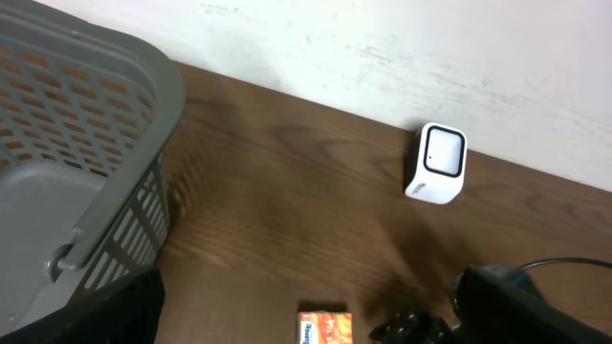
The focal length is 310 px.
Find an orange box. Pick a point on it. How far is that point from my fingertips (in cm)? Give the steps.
Where the fingertips would meet: pixel (305, 282), depth ≈ 9.5 cm
Orange box: pixel (326, 328), depth ≈ 40.4 cm
Forward = object depth − fingertip depth = 40.4 − 9.5 = 30.9 cm
Right of the fingertips ≈ 2.5 cm
Down from the fingertips ≈ 17.0 cm
Straight-line distance = √(forward² + right² + down²) = √(30.9² + 2.5² + 17.0²) = 35.4 cm
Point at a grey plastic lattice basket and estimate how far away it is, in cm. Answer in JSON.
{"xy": [62, 138], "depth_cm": 37.7}
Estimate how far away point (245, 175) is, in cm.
52.0
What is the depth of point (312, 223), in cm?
50.4
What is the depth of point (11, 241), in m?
0.394
